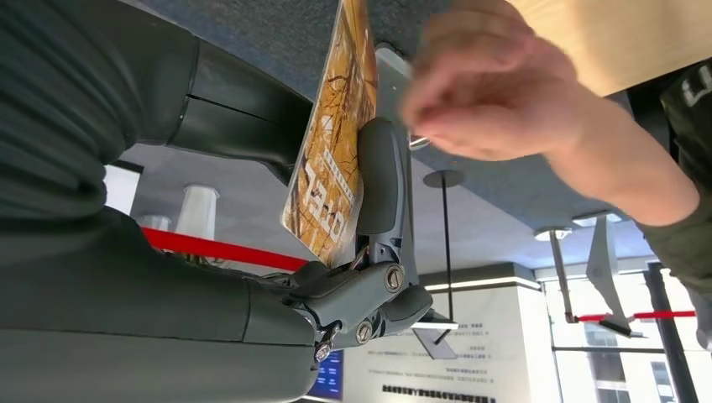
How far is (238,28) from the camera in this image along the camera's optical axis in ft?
4.28

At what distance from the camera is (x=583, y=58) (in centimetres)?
48.1

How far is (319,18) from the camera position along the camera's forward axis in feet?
4.15

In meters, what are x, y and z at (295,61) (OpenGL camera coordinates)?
(-0.233, 0.537, -1.445)

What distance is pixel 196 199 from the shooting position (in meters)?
2.37

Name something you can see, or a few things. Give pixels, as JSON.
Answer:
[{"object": "card", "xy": [332, 138]}]

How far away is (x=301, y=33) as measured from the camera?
131.8 centimetres

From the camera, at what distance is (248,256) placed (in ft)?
3.64

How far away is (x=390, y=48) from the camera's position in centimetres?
136.4

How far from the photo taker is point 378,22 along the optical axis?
50.12 inches
